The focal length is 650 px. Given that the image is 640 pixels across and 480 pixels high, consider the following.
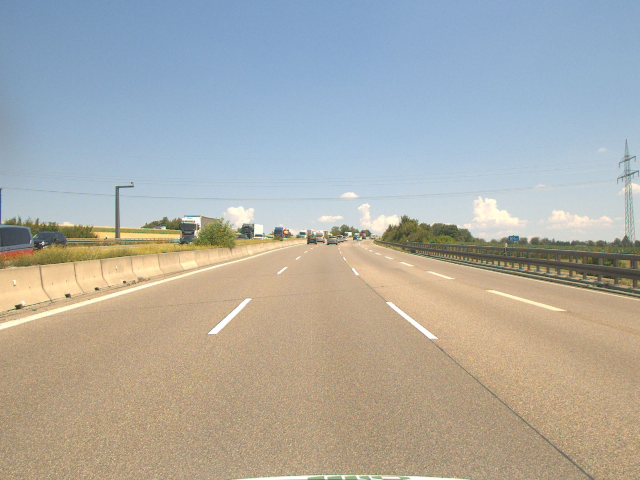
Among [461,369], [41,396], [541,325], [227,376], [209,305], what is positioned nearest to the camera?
[41,396]

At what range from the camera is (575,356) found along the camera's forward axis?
8.76 meters

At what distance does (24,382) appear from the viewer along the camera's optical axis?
6753mm

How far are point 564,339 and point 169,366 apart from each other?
6281mm

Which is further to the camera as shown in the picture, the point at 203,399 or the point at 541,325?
the point at 541,325

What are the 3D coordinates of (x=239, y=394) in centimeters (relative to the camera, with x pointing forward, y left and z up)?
(643, 80, -147)

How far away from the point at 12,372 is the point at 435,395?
4644mm

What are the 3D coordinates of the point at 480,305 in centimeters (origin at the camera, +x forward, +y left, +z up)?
(1550, -385, -150)

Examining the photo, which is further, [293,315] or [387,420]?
[293,315]

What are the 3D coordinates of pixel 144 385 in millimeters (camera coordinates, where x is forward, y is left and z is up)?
(6708, 1815, -1431)

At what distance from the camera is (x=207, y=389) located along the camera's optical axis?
661 centimetres

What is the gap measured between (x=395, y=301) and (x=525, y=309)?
10.7 ft

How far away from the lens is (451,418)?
18.4 feet

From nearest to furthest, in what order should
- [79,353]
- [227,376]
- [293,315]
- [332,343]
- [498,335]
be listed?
1. [227,376]
2. [79,353]
3. [332,343]
4. [498,335]
5. [293,315]

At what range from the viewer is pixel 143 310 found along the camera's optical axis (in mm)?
13420

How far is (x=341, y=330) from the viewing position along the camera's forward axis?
10916 millimetres

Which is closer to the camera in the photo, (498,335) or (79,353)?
(79,353)

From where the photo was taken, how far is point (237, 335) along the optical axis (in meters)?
10.2

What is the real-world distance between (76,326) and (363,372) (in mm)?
5713

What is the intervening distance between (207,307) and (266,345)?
17.0ft

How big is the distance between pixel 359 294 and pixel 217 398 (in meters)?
12.2

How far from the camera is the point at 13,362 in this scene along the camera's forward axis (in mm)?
7892

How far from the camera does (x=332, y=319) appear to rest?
12.4 meters
